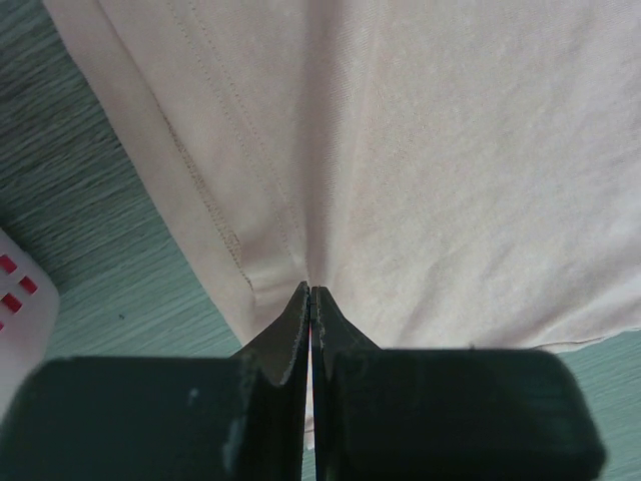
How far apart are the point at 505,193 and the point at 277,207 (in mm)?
95

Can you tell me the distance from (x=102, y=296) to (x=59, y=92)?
8.6 cm

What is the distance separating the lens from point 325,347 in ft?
0.282

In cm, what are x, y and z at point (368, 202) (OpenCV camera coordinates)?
(1.9, -1.6, 16.2)

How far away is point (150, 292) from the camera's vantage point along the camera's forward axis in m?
0.175

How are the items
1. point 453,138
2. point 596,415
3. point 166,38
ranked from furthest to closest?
point 596,415
point 453,138
point 166,38

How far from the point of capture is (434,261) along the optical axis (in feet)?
0.575

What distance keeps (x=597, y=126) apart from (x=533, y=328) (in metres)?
0.097

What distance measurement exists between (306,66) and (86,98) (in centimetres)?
8.0

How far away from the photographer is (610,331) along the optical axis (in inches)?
7.78

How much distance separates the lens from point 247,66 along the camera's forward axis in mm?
138

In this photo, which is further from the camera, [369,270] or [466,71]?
[369,270]

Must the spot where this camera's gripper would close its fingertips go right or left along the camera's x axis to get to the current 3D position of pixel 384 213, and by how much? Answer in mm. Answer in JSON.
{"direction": "right", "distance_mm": 30}

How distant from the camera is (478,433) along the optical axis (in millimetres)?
30

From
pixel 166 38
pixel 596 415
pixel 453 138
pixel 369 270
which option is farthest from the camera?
pixel 596 415

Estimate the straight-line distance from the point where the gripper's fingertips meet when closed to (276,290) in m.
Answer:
0.032

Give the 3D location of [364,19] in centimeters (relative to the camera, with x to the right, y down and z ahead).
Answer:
(1.4, -7.5, 13.1)

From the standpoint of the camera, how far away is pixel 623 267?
179 mm

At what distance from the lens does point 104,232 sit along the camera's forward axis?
16.2 centimetres

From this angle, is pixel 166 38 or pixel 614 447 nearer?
pixel 166 38

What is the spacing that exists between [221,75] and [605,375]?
0.806 ft

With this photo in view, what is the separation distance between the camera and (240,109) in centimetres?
14.5

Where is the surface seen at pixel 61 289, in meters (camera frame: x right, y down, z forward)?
(-0.115, 0.021, 0.172)

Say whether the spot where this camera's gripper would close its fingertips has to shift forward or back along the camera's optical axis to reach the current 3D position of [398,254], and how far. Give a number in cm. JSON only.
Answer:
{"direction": "forward", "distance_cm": 2.4}

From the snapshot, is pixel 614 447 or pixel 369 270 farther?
pixel 614 447

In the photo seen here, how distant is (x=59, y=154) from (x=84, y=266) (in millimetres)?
48

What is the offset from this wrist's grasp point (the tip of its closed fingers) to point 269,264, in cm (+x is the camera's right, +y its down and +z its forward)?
(-1.9, -0.9, 2.1)
